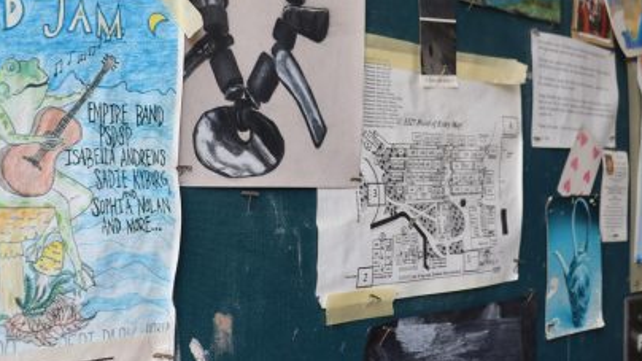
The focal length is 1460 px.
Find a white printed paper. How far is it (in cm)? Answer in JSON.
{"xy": [428, 191], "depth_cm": 135.6}
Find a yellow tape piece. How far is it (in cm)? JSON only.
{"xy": [464, 62], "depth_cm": 140.7}
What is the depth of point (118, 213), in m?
1.100
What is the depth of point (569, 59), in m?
1.569
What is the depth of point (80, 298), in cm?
107.9
